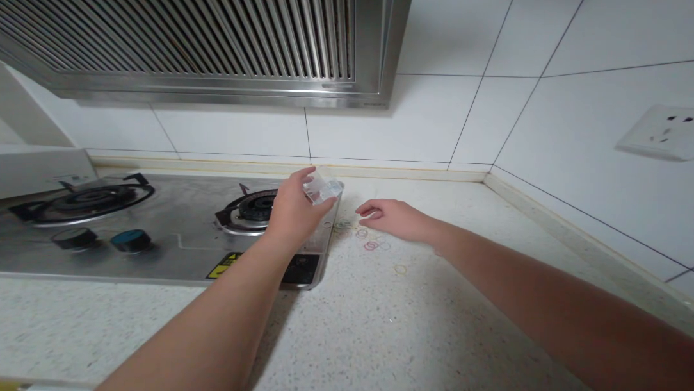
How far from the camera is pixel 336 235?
403mm

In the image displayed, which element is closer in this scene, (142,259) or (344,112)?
(142,259)

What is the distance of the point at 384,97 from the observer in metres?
0.476

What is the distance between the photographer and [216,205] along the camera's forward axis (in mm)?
498

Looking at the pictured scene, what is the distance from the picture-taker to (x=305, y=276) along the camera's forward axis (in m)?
0.306

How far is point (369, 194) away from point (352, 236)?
200 millimetres

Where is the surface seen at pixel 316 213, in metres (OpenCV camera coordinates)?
(-0.044, 0.034, 0.295)

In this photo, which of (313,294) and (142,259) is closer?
(313,294)

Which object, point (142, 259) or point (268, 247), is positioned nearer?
point (268, 247)

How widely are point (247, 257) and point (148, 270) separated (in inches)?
8.14

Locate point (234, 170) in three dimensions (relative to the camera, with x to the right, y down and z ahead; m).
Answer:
(-0.377, -0.112, 0.686)

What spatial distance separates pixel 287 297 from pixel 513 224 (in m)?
0.490

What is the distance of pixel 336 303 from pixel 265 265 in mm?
125

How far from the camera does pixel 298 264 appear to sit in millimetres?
326

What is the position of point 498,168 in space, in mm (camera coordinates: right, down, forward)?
(487, -115, 610)

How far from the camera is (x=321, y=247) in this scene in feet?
1.201

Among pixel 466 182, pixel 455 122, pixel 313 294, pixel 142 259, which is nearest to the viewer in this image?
pixel 313 294

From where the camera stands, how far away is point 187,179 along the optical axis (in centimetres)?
64.4

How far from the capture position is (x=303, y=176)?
1.009ft

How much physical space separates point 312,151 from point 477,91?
1.642 feet

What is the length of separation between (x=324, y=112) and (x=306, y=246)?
46.1cm

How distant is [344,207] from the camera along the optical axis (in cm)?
49.3

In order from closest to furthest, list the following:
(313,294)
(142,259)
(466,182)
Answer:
(313,294) < (142,259) < (466,182)
